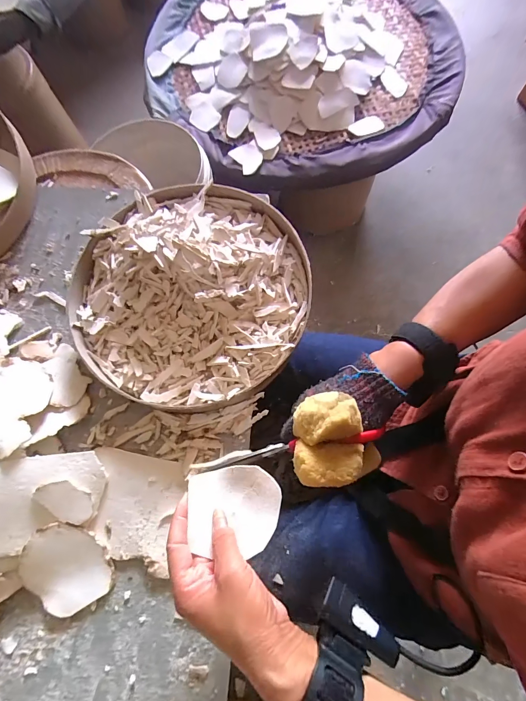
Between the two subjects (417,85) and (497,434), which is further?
(417,85)

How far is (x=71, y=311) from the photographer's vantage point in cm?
42.7

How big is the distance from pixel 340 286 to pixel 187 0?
0.925 metres

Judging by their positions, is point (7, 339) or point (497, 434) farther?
point (7, 339)

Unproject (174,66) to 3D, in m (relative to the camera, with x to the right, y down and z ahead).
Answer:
(-0.231, -0.753, 0.884)

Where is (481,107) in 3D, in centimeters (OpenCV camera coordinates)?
(79.2, -87.4, 113.2)

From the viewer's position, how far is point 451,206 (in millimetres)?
1081

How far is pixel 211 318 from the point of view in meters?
0.409

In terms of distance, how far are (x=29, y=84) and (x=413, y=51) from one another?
101.3 cm

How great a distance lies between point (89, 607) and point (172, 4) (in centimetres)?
140.3

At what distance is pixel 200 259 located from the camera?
395 mm

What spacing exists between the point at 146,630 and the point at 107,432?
8.62 inches

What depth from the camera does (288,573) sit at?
1.351 ft

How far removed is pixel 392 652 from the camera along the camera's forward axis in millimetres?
242

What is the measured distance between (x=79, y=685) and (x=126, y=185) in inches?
24.80

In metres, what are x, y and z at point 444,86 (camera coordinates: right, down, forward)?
(0.446, -0.646, 0.775)

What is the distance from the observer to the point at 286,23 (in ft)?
2.532

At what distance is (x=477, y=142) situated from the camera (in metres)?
1.159

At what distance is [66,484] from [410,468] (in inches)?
14.87

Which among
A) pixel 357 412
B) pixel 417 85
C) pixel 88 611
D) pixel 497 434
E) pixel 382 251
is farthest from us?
pixel 382 251

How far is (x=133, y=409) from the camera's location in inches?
16.47

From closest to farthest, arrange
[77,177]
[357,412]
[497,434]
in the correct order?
[497,434]
[357,412]
[77,177]

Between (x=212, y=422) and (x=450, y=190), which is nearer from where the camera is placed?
(x=212, y=422)
